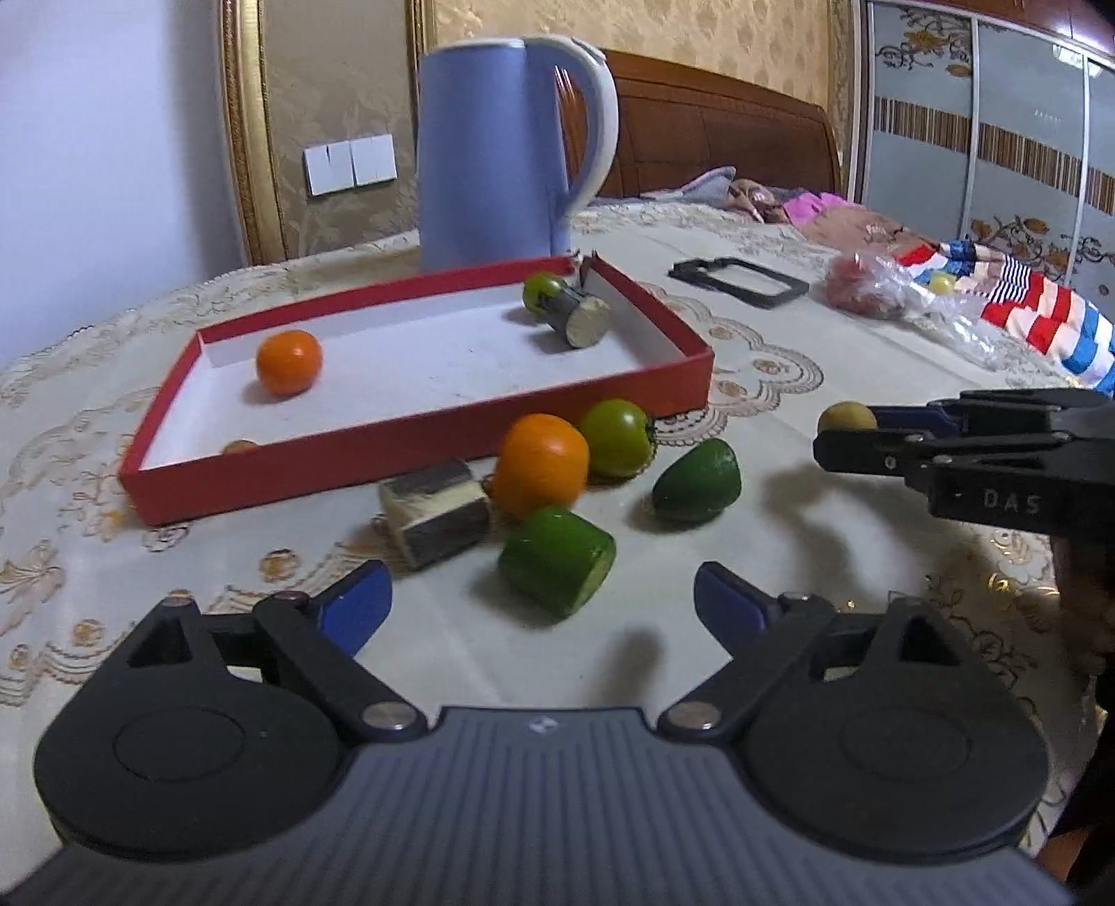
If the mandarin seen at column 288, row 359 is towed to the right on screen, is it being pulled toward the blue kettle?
yes
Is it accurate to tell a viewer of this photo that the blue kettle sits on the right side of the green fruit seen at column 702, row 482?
no
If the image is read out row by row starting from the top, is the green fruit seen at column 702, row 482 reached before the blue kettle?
no
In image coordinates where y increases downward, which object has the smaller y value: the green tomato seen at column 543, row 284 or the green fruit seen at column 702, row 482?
the green tomato
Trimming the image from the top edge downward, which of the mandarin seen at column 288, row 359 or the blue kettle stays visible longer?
the mandarin
